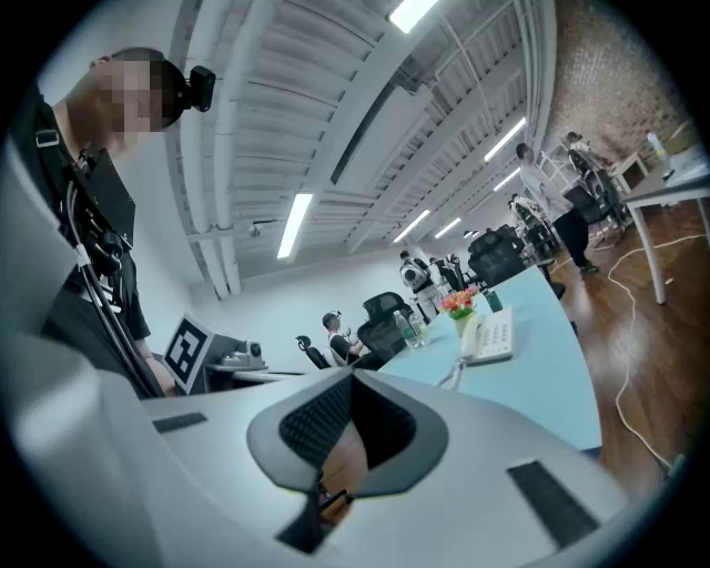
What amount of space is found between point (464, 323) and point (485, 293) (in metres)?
0.151

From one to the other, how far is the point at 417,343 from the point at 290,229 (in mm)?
1909

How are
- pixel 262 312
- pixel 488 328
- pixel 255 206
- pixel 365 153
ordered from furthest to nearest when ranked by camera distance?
1. pixel 262 312
2. pixel 255 206
3. pixel 365 153
4. pixel 488 328

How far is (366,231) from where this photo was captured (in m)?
3.822

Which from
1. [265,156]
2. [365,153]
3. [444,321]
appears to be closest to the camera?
[444,321]

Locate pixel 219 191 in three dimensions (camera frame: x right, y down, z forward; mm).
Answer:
(-1132, -753, 1064)

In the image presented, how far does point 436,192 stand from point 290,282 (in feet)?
14.245

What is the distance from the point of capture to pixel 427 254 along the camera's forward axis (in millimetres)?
5175

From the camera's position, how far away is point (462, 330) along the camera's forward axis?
0.630 meters

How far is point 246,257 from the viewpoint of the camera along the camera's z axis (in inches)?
116.19

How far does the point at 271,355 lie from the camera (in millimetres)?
2586

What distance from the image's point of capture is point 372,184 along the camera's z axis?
2.384 m

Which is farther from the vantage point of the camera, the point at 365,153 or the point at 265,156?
the point at 365,153

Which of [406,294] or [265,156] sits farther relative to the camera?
[406,294]

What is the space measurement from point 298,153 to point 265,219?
3.809ft

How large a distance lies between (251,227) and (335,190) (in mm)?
1529

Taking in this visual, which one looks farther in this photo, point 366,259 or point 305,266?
point 366,259

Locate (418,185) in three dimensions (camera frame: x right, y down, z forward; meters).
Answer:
(1.529, -2.325, 3.588)

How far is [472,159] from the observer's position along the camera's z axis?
3055 millimetres

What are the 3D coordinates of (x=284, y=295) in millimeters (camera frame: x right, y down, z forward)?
(-1398, 271, 3155)

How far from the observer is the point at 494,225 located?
4105mm

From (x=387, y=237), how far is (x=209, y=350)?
5.221 meters

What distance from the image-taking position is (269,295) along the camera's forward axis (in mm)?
3019
